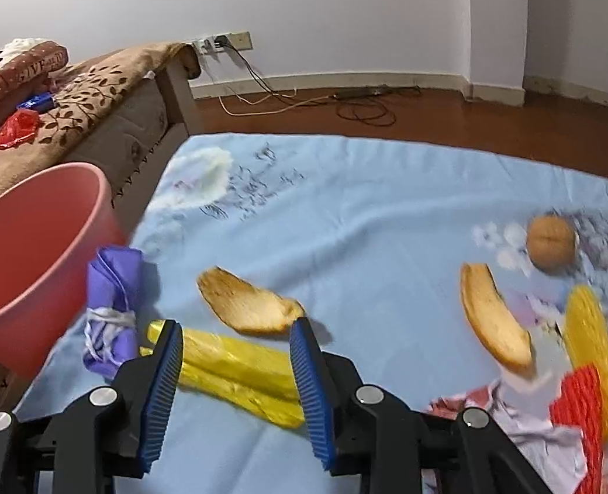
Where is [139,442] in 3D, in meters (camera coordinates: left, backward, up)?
(0.033, -0.062, -0.042)

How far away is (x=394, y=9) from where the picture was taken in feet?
4.17

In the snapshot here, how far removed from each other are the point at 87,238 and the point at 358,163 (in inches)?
8.85

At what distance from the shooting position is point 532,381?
0.544ft

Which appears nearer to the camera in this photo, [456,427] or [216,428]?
[456,427]

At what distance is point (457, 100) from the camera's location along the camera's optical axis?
4.675 ft

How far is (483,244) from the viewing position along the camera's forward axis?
0.23 metres

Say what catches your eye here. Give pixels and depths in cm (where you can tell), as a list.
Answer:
- yellow corn cob [593, 351]
- wooden floor [359, 106]: 144.2 cm
- crumpled purple bag [113, 304]: 19.9 cm
- yellow wrapper [242, 372]: 16.9 cm
- worktop [388, 217]: 26.0 cm
- walnut-like brown nut [550, 243]

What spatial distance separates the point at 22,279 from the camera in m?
0.34

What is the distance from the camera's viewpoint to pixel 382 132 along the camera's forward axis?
1289mm

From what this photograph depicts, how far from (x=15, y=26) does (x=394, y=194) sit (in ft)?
7.87

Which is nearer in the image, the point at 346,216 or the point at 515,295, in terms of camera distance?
the point at 515,295

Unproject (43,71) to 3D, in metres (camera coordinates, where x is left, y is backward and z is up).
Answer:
(0.600, -0.613, 0.427)

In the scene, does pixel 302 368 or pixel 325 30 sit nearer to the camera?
pixel 302 368

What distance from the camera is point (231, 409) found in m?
0.18

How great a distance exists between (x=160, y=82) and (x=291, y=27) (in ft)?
2.90

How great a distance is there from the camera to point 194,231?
0.27m

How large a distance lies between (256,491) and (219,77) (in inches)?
70.71
